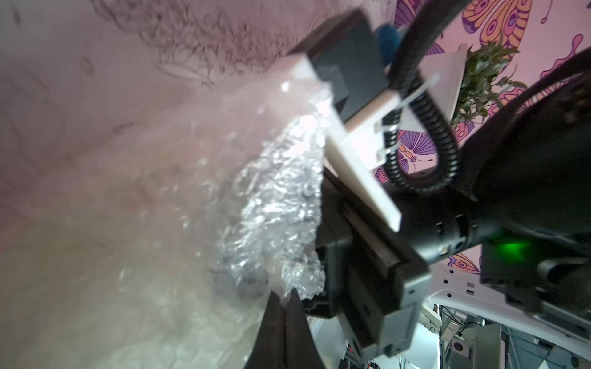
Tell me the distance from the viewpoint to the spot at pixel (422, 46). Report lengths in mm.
72 mm
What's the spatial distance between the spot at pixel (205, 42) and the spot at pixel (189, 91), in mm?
26 mm
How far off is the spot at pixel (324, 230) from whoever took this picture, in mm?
104 mm
